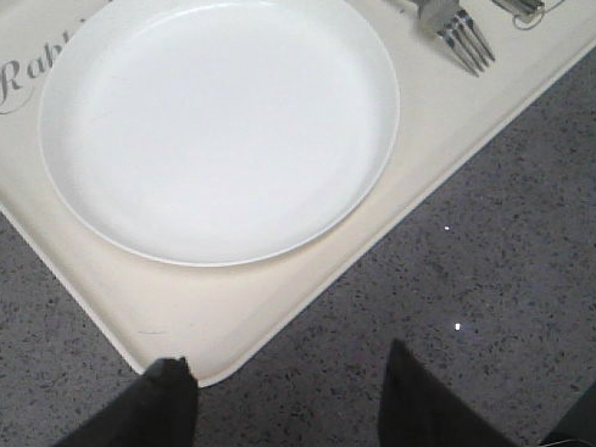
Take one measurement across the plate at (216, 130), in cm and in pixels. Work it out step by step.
Physical span ≈ 18.0 cm
Edges: (39, 132), (395, 132)
Apparent span = 395 - 39 = 356 px
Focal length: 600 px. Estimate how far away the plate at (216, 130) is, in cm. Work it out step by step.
Depth = focal length · physical span / apparent span = 600 · 18.0 / 356 = 30.3 cm
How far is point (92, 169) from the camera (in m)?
0.315
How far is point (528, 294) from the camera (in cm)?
28.3
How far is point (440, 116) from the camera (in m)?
0.322
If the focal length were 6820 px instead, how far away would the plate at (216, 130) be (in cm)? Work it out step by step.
Depth = focal length · physical span / apparent span = 6820 · 18.0 / 356 = 344.8 cm
